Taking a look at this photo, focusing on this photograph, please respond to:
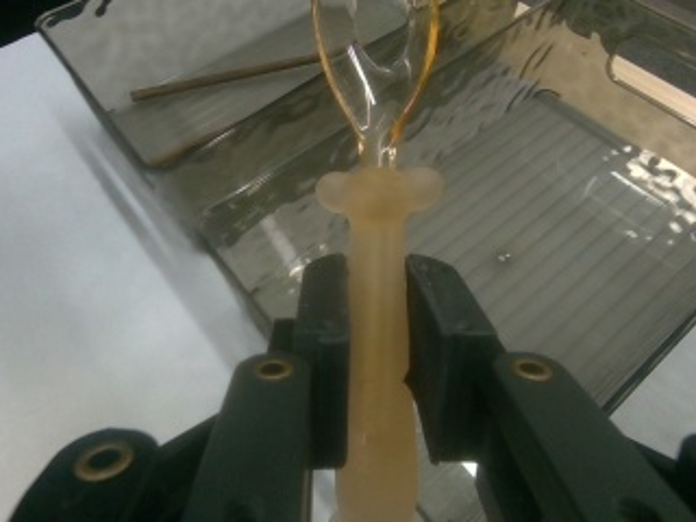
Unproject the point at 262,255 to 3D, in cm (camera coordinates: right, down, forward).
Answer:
(-4.4, -0.3, 24.2)

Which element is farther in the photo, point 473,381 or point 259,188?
point 259,188

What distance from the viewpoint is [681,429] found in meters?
0.220

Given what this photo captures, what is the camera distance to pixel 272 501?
0.046m

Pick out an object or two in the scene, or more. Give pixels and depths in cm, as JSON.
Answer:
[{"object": "spoon", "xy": [375, 270], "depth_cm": 8.1}, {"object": "pale-handled utensil", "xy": [375, 327], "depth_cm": 8.2}]

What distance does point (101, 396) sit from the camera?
0.235m

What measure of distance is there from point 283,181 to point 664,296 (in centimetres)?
20.5

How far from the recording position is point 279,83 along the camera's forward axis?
0.342 meters

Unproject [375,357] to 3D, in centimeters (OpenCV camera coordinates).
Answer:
(0.5, 1.7, 8.3)

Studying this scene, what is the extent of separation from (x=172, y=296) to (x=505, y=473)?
231mm

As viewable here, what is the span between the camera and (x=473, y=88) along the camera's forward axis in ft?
0.899

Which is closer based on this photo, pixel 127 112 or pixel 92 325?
pixel 92 325

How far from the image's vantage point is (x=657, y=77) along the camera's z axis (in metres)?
0.272

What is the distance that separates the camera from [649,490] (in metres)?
0.048

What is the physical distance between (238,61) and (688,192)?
0.314m

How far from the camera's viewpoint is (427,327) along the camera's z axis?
0.247ft

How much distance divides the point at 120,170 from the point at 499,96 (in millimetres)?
250

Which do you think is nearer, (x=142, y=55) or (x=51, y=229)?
(x=51, y=229)
